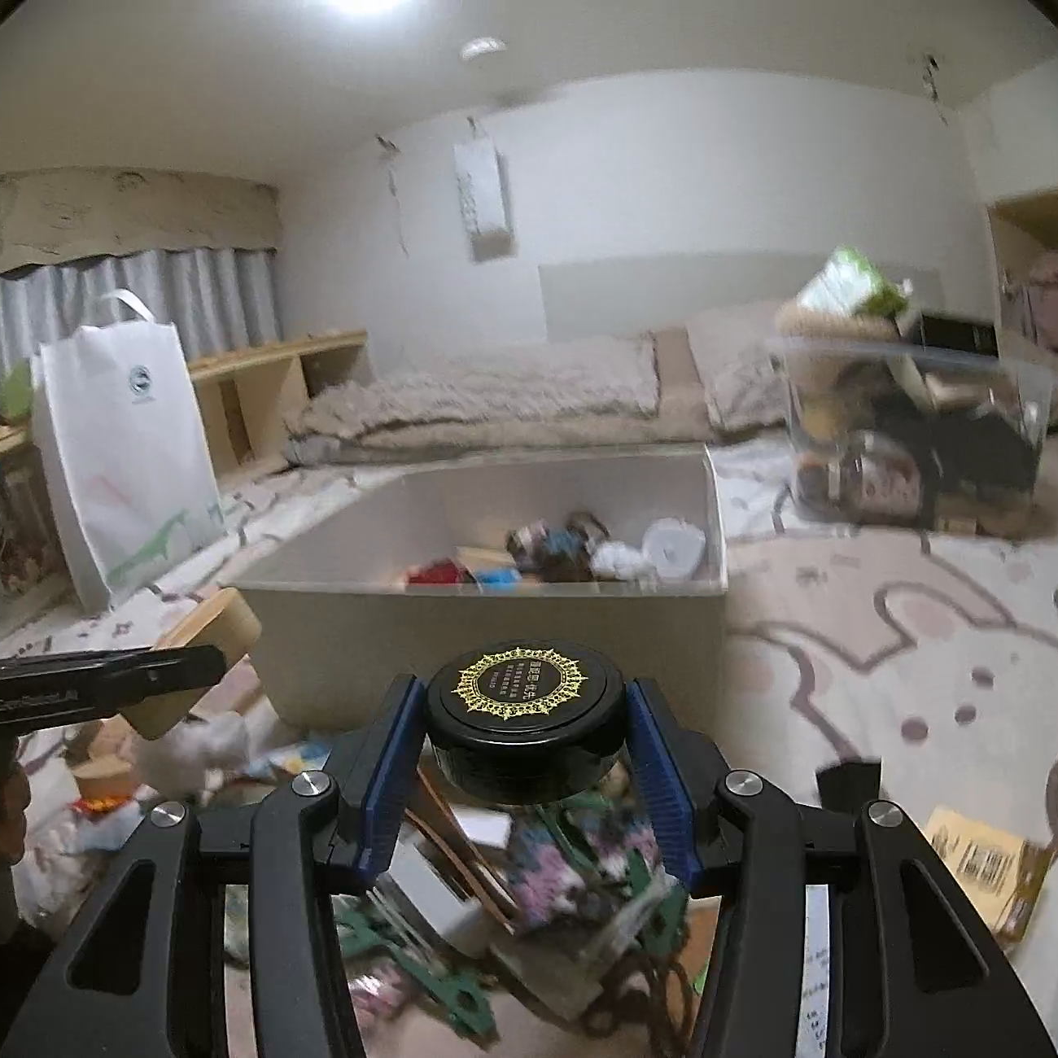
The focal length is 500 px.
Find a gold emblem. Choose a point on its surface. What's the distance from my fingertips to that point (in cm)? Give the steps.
Where the fingertips would meet: pixel (532, 697), depth ≈ 12.9 cm
Gold emblem: pixel (524, 681), depth ≈ 11.6 cm
Forward = object depth - fingertip depth = 11.6 - 12.9 = -1.3 cm
Right of the fingertips ≈ -0.2 cm
Down from the fingertips ≈ -0.8 cm
Total distance = √(forward² + right² + down²) = √((-1.3)² + (-0.2)² + (-0.8)²) = 1.5 cm
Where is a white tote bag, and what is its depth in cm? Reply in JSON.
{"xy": [117, 420], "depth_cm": 47.7}
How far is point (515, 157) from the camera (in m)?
1.03
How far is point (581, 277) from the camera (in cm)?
116.6
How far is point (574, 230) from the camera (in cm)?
111.1
